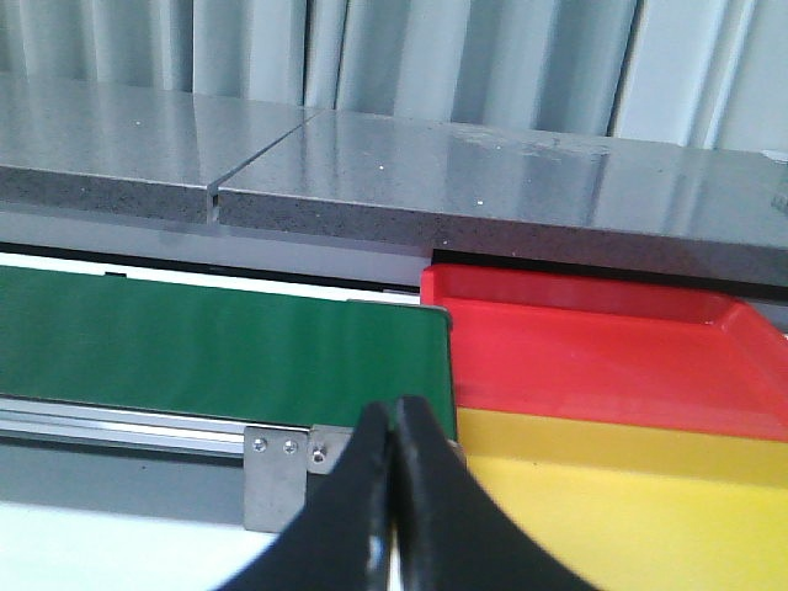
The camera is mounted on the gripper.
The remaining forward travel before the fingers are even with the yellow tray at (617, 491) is 21.5cm.
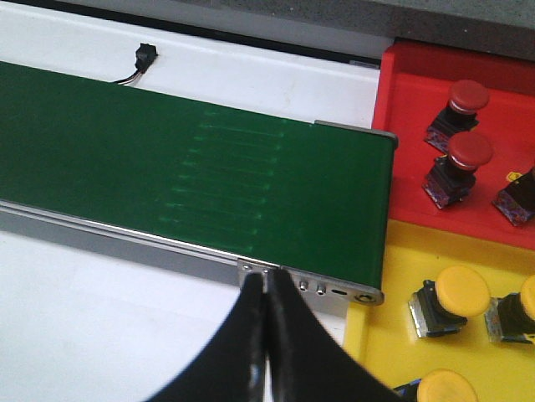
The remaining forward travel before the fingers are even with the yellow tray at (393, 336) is 18.9cm.
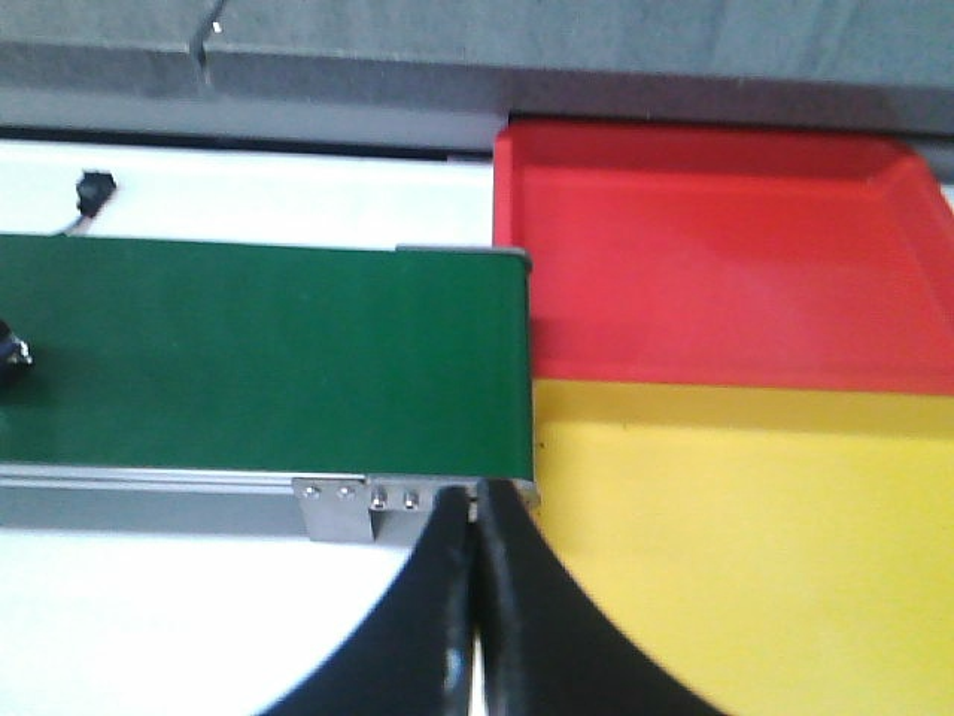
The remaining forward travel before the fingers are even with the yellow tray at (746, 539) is 23.4cm.
